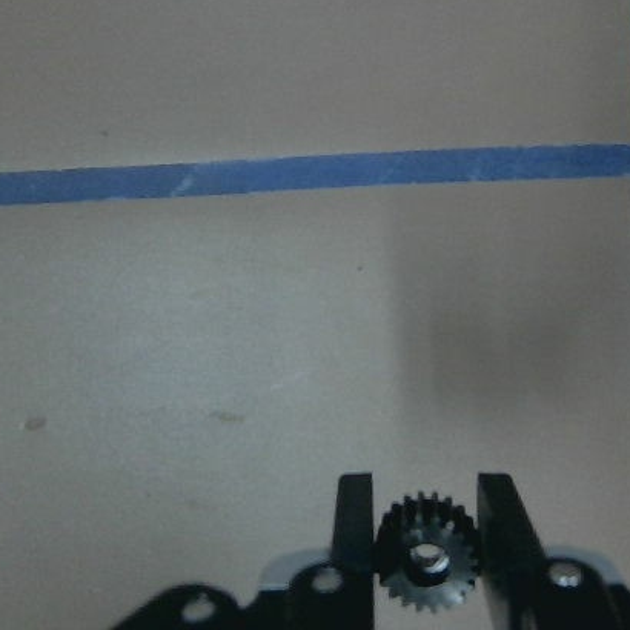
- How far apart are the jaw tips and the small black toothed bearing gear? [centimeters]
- 1.3 cm
